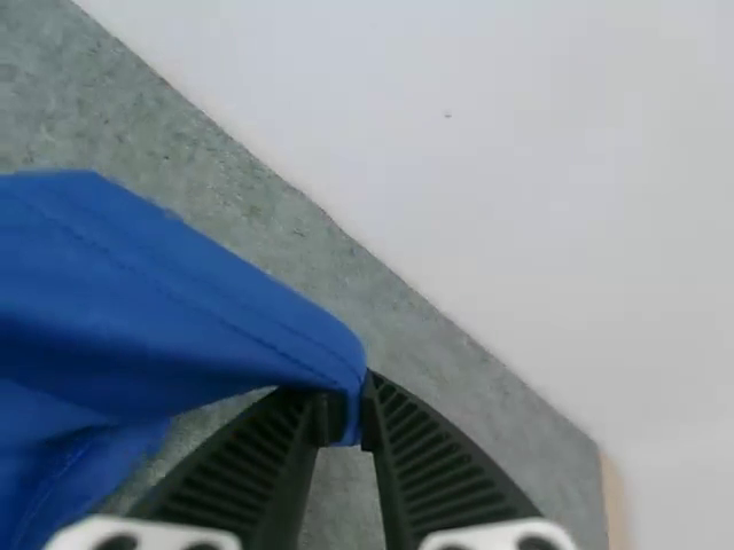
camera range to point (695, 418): 0.496 meters
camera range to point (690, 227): 0.374 meters
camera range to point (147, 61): 0.369 meters
